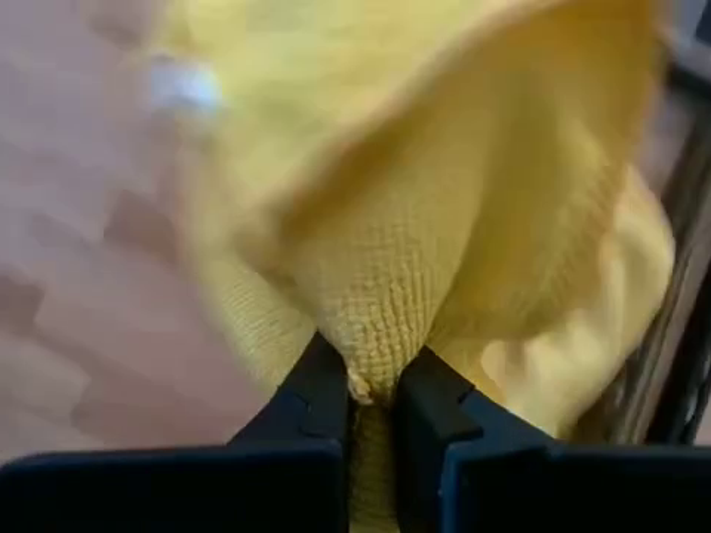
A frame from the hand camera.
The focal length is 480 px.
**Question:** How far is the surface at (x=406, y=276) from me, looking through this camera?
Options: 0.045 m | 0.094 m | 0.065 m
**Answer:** 0.094 m

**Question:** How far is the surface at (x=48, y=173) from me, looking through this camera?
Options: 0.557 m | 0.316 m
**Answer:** 0.316 m

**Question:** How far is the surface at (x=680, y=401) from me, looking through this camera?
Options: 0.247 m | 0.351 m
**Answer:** 0.351 m

